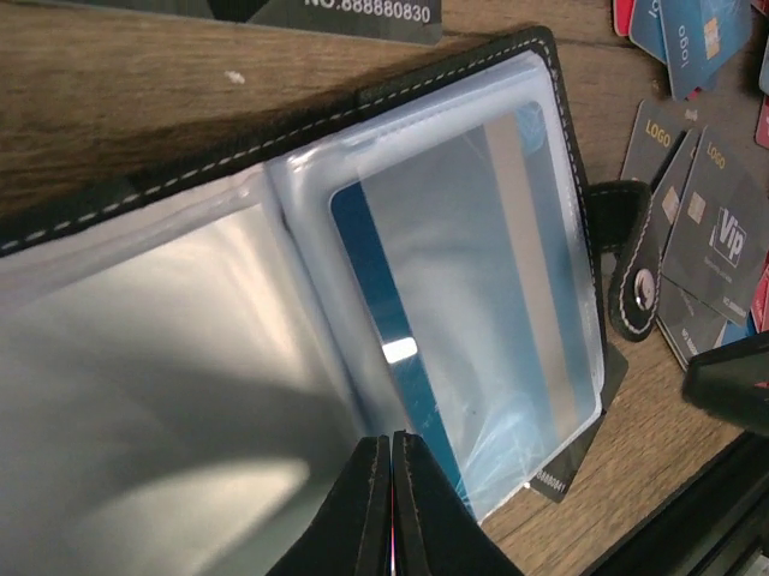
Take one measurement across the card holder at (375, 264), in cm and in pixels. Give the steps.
Physical size ≈ 12.7 cm
Edge pixels: (25, 447), (648, 221)
Size in the image = √((648 − 25)² + (447 − 221)²) = 663 px
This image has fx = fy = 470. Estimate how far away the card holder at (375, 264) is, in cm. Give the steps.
Distance = focal length × physical size / size in the image = 470 × 12.7 / 663 = 9.0 cm
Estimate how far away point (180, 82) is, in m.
0.072
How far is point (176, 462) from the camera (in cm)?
7.6
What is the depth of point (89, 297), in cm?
6.5
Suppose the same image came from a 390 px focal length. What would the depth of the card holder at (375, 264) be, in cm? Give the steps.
Distance = focal length × physical size / size in the image = 390 × 12.7 / 663 = 7.5 cm
